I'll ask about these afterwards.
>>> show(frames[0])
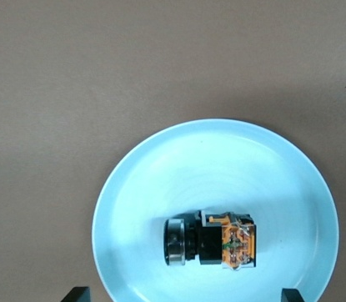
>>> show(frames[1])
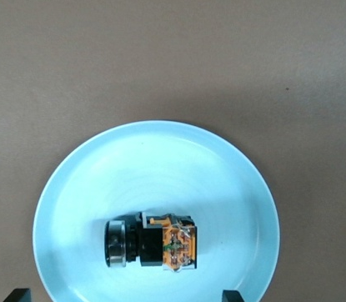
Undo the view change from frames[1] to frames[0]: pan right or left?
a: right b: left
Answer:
a
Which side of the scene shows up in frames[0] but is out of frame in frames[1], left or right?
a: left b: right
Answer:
a
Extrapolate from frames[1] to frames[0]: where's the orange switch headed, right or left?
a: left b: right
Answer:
b
